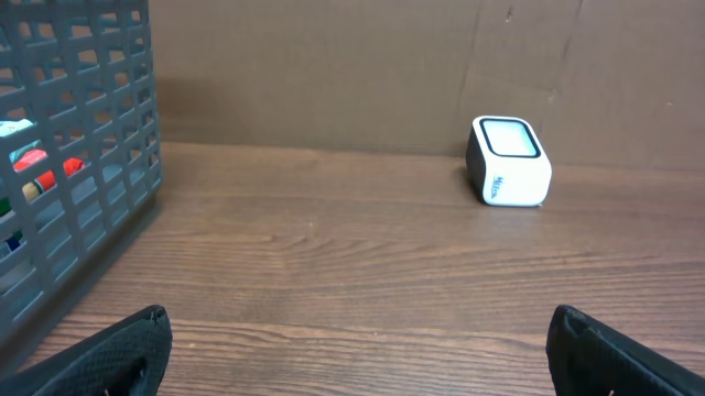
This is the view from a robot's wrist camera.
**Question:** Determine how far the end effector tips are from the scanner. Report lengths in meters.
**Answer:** Approximately 0.422 m.

